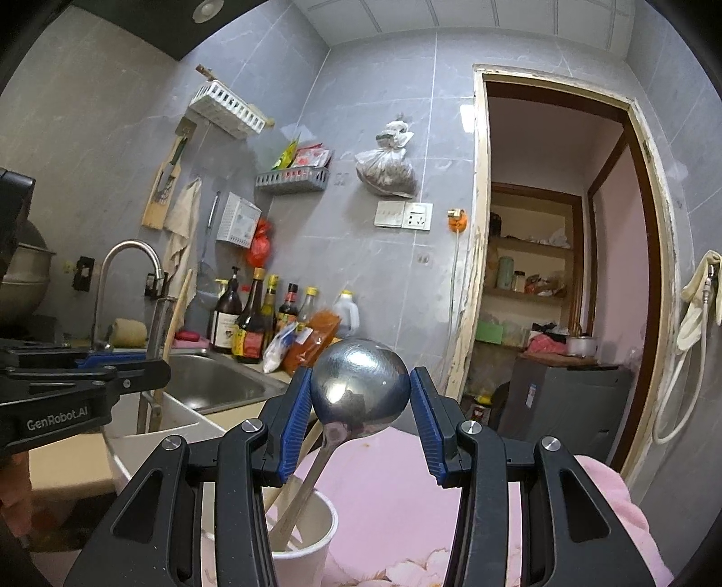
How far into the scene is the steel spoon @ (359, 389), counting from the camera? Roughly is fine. approximately 0.11 metres
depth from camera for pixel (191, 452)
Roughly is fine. approximately 0.07 metres
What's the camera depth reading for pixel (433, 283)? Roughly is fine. approximately 0.74 metres
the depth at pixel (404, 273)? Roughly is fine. approximately 0.78 metres
